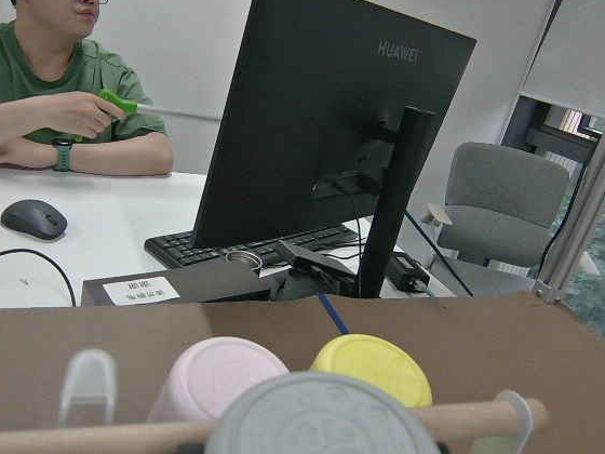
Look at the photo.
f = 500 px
Would choosing the mouse be an error if the request was for whichever of the mouse and the black monitor is further right in the image?
Answer: Yes
Turn the picture a quarter turn clockwise: would the black monitor be below or above the mouse?
Answer: Below
If a horizontal line swept up the image from its bottom edge, which would it touch first, the black monitor or the mouse?
Answer: The mouse
If y coordinates were measured upward from the bottom edge of the photo, which of the mouse or the black monitor would have the larger y?
Answer: The black monitor
